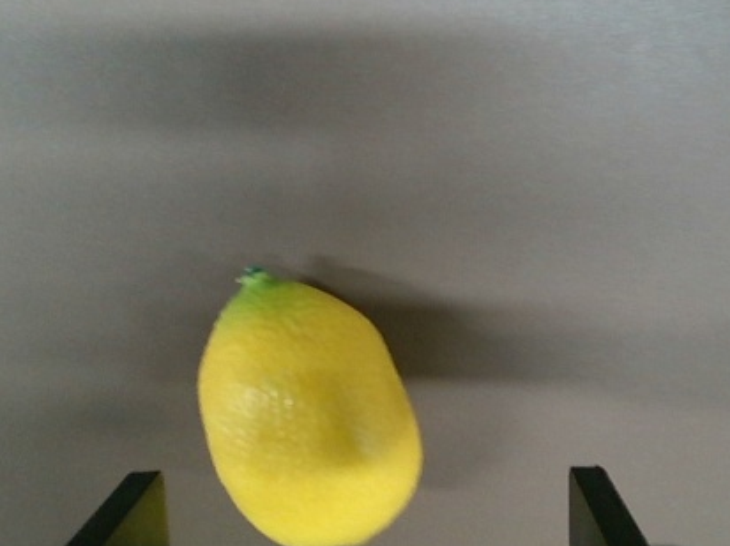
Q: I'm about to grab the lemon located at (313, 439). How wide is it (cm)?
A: 6.1
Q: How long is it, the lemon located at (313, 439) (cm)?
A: 9.0
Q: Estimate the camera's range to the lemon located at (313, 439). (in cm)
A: 19.3
